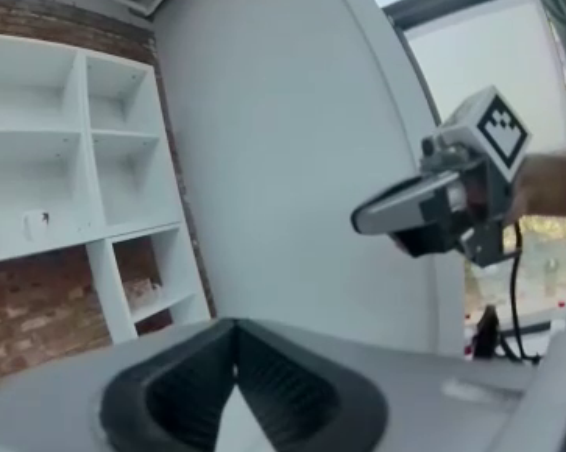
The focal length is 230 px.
Point (x=264, y=17) appears at a camera distance of eighty-one centimetres.
The depth offset of point (x=251, y=259) relative to point (x=387, y=181) is thirty centimetres.
As the crow flies, point (x=268, y=183) to point (x=264, y=17) is seventy-four centimetres.
Measured from the camera, point (x=268, y=183) is ninety-six centimetres away.
From the viewpoint of this photo, point (x=133, y=284) is sixty-two centimetres away.
